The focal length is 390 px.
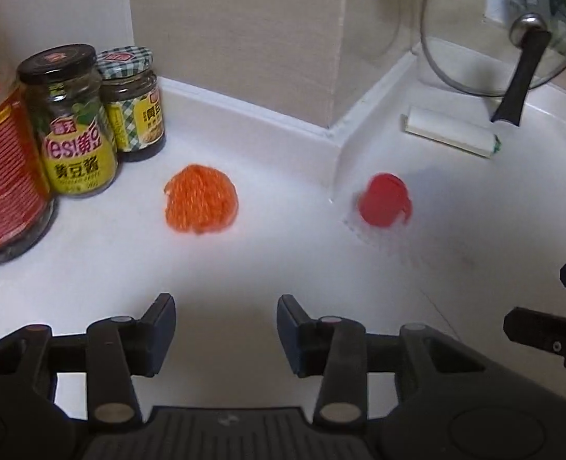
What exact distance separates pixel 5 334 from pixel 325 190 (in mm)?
273

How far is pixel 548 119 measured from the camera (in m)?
0.543

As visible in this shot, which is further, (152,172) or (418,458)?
(152,172)

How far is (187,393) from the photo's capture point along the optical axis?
0.200 m

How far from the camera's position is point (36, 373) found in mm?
65

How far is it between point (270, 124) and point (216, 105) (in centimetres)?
5.7

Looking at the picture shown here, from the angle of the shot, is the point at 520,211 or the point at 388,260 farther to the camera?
the point at 520,211

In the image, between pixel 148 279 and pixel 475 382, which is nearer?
pixel 475 382

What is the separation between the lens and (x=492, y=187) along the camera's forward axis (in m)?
0.373

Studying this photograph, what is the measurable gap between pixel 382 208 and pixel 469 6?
1.685 feet

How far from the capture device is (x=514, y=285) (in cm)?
27.8

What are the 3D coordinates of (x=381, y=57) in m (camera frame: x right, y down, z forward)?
(0.107, -0.175, 0.362)

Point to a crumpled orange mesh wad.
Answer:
(201, 206)

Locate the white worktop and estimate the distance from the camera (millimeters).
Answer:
[93,273], 250 millimeters

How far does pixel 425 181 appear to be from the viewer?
0.364 meters

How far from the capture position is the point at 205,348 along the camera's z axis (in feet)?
0.731

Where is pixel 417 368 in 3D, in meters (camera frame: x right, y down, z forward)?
(0.030, 0.030, 0.077)

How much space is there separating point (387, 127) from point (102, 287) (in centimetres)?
34.6

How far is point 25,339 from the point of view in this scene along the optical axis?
3.05 inches
